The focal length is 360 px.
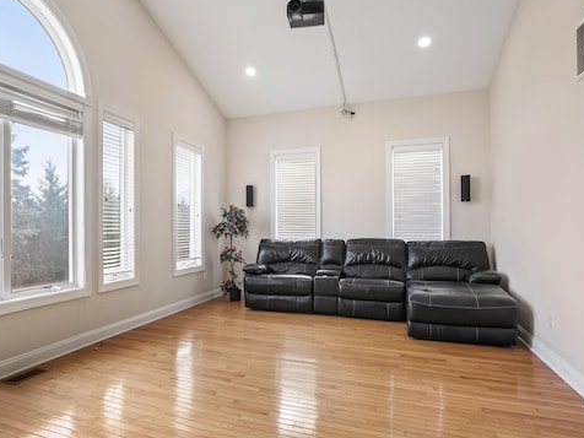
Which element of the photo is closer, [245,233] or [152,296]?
[152,296]

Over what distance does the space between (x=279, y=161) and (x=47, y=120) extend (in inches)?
156

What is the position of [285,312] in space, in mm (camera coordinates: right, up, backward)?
(-119, -1385, -5339)

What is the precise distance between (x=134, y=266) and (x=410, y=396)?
10.7 ft

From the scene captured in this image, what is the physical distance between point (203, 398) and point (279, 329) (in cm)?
195

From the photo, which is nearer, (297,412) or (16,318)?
(297,412)

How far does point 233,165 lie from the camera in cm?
682

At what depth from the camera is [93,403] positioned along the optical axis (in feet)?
7.77

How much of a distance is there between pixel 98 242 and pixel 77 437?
2.24 meters

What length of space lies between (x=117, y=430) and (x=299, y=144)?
17.4 feet

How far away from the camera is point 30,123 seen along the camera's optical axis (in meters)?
3.07

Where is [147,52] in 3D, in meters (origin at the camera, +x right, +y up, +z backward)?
(-1.90, 2.18, -4.62)

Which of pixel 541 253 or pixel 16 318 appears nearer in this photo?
pixel 16 318

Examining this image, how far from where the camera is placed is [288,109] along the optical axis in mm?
6531

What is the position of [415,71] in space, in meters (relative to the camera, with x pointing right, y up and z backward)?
(1.76, 2.14, -5.53)

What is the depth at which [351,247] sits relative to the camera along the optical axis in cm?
579

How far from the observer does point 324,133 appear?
253 inches

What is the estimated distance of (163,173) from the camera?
4.92 m

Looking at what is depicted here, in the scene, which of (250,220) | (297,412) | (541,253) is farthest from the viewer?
(250,220)

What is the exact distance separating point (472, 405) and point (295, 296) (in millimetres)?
2966

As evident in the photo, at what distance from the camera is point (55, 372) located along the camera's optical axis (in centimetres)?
286

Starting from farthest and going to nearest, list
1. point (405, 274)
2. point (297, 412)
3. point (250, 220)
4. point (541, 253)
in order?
point (250, 220), point (405, 274), point (541, 253), point (297, 412)

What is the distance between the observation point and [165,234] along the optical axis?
194 inches
